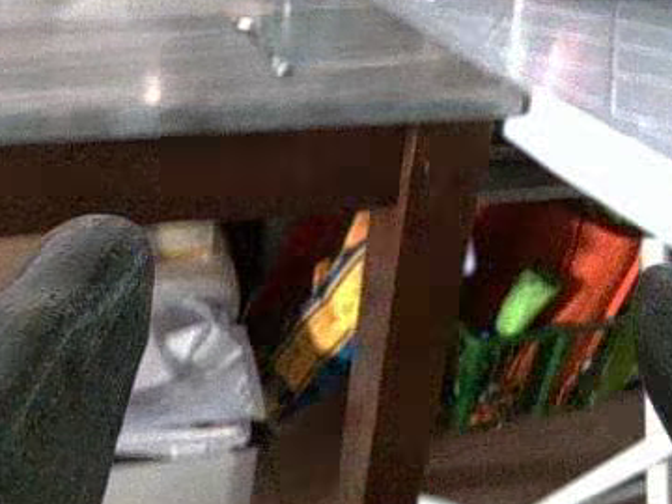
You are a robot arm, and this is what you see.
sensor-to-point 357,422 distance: 70.1 cm
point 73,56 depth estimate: 49.6 cm
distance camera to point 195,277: 101.2 cm
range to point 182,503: 93.5 cm
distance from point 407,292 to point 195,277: 48.2 cm
